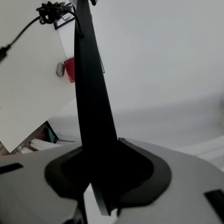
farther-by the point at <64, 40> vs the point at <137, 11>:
17.7 cm
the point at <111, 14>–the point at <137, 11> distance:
16.6 cm
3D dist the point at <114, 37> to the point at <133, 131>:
75.2 cm
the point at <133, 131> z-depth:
81.4 cm
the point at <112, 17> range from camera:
37.2 cm
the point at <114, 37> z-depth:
44.7 cm
